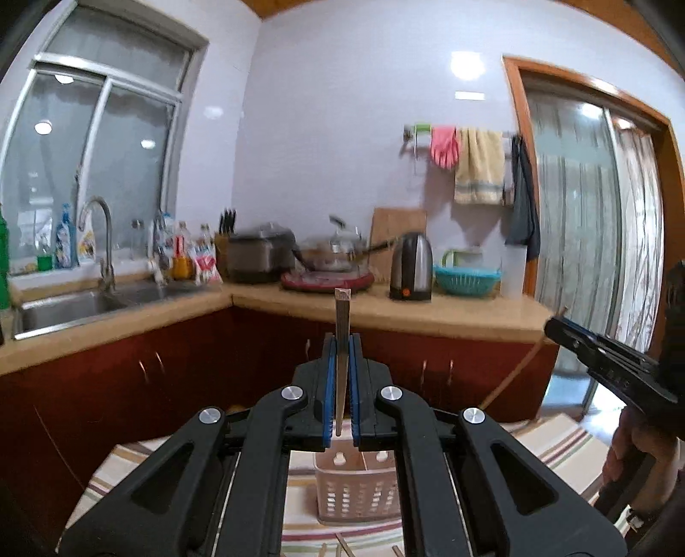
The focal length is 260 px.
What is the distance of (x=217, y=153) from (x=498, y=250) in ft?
5.49

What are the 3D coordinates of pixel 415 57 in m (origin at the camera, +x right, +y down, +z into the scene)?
(0.406, -1.225, 1.054)

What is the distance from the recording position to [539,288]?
119.9 cm

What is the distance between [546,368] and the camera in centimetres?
55.4

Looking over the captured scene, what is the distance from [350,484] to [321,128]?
1517 mm

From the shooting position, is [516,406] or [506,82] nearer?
[516,406]

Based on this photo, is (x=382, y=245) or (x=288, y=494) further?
(x=382, y=245)

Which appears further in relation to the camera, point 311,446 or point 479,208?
point 479,208

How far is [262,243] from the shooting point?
101.3 cm

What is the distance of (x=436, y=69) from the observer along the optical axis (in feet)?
3.38

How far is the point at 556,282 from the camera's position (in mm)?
1154

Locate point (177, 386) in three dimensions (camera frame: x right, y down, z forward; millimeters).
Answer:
(-518, 342, 652)

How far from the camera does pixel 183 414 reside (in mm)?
654

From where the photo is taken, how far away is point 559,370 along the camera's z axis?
117.3 cm

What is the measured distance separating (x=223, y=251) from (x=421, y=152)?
3.469ft

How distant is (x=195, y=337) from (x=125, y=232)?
2.722 feet

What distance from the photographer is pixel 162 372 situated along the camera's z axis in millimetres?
603
